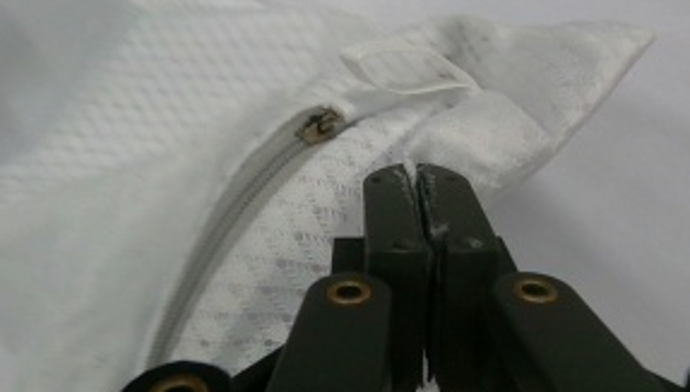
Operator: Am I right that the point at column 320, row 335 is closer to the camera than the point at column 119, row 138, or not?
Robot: Yep.
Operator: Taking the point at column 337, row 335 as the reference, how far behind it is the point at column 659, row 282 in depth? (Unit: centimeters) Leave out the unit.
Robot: 8.5
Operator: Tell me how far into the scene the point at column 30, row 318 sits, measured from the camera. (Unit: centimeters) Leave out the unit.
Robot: 19.4
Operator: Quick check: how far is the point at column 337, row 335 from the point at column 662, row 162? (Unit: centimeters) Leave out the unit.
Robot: 15.2
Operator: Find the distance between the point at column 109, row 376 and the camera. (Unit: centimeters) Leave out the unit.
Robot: 17.2
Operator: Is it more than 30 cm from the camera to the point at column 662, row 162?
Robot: Nope.
